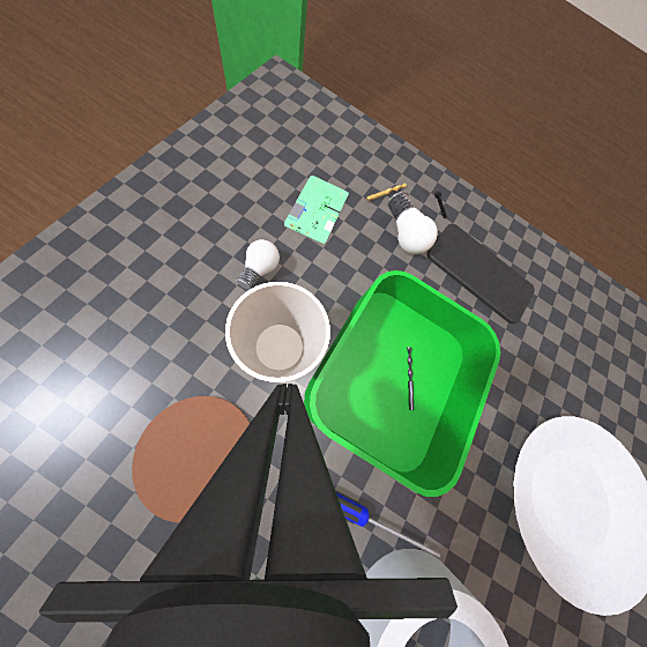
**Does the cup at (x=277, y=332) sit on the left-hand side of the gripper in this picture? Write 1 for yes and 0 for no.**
1

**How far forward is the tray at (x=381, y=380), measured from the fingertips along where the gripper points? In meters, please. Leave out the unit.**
0.093

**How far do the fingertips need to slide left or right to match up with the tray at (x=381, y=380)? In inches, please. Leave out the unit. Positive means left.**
-3.2

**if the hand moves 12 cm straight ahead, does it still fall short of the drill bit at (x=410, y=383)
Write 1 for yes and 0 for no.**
0

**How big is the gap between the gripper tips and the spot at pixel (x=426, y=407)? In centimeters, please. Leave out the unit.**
18.6

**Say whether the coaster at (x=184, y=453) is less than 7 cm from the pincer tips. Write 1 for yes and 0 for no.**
0

